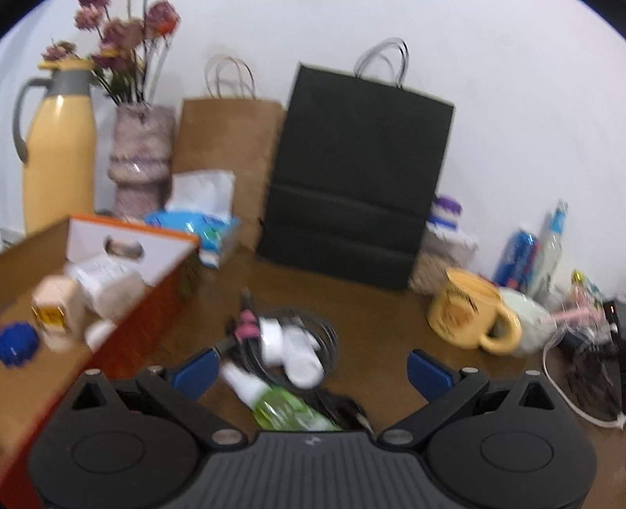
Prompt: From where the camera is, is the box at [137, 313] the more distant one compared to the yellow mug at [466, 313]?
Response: nope

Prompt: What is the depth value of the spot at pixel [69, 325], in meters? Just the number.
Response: 0.180

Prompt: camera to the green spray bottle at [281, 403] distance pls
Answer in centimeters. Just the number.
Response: 18.8

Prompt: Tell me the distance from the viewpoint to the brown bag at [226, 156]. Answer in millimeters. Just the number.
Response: 462

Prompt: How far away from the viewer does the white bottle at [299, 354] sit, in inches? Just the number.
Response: 9.0

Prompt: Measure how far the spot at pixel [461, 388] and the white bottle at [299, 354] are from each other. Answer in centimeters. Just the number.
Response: 16.7

